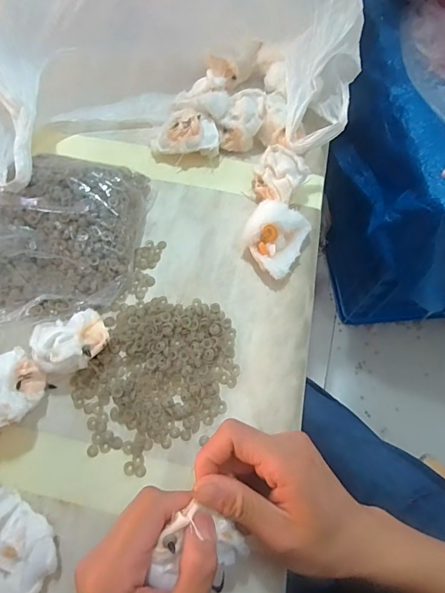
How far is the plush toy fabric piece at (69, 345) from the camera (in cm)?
33.4
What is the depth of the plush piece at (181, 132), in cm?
42.9
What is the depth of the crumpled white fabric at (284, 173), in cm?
39.8
